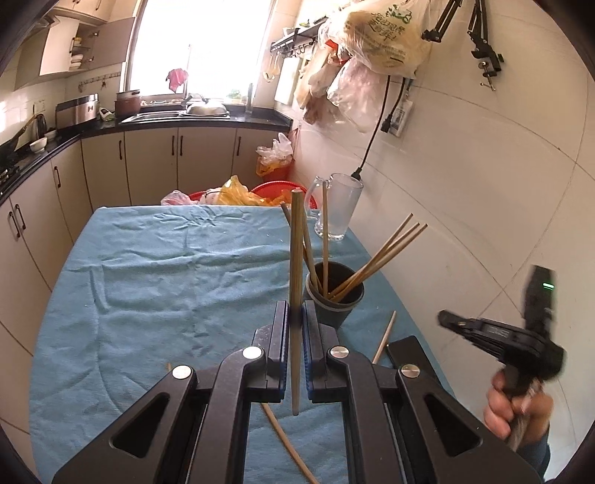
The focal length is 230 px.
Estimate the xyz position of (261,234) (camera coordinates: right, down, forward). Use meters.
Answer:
(-0.077, -0.030, 0.513)

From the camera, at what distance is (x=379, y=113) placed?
588 mm

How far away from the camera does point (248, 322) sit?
33.5 centimetres

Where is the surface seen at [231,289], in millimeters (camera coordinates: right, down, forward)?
(-109, 70, 376)

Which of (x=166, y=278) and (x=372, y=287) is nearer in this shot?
(x=166, y=278)

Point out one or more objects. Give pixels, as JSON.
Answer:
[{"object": "dark round holder", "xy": [335, 298]}]

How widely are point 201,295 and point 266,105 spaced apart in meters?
1.760

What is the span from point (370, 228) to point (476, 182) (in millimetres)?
389

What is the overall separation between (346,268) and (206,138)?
1.282 meters

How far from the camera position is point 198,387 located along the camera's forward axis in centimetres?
6.5

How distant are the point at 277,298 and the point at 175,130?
50.14 inches

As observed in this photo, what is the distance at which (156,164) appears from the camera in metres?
1.187

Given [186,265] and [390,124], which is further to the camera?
[390,124]

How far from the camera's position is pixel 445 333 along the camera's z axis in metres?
0.439

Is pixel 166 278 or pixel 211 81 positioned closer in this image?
pixel 166 278

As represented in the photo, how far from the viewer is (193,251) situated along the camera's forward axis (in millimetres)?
421

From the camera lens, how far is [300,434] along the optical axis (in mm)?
215

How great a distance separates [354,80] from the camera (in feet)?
1.814
